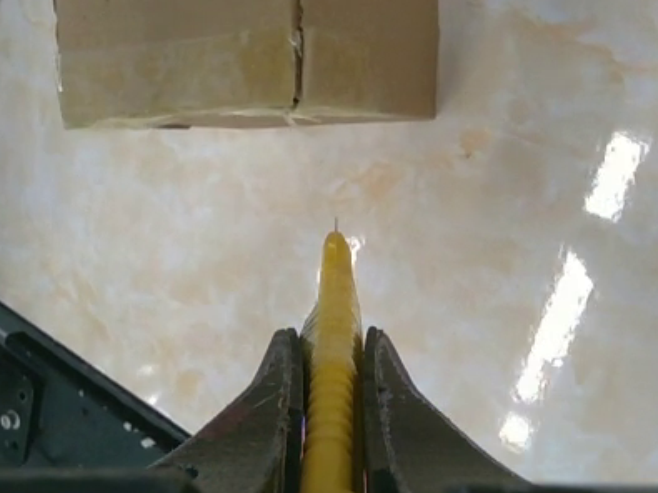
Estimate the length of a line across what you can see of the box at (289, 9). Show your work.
Real size ≈ 14.8 cm
Opposite edges: (56, 21), (437, 3)
Size in pixels = √((437 - 56)² + (21 - 3)²) = 381 px
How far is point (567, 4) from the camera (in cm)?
24.8
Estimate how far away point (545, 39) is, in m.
0.254
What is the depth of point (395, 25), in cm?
24.0
